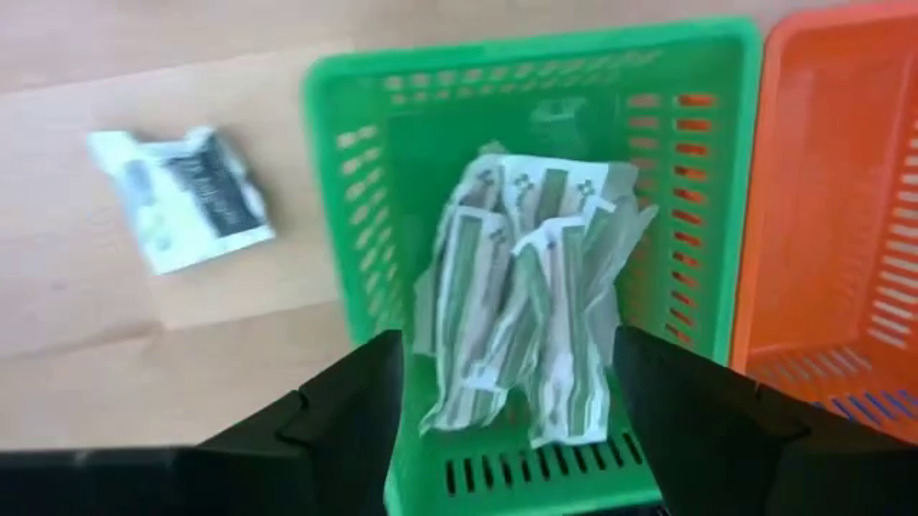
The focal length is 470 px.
Prompt: Is the tool tip left of the green tray at 359,215?
Response: no

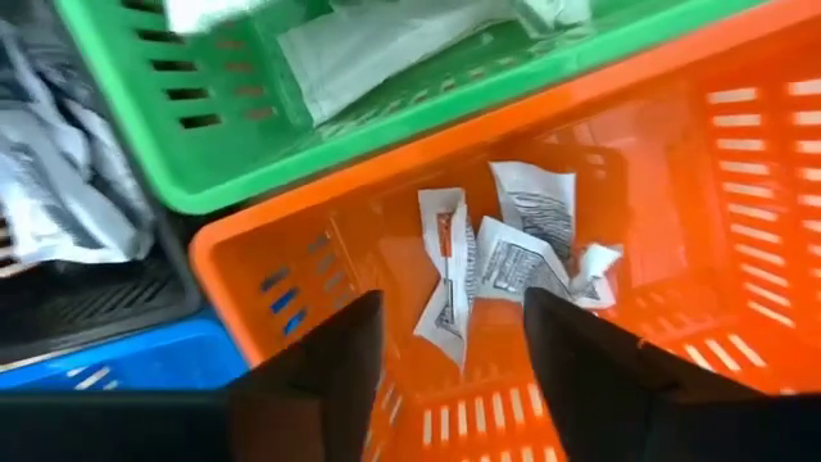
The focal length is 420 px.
Prompt: Is the tool tip left of the green tray at 375,125?
Response: no

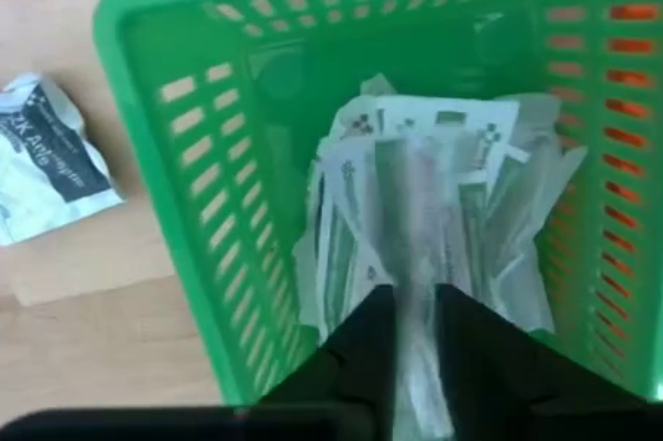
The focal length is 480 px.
Prompt: Is the tool tip left of the green tray at 186,182?
Response: no

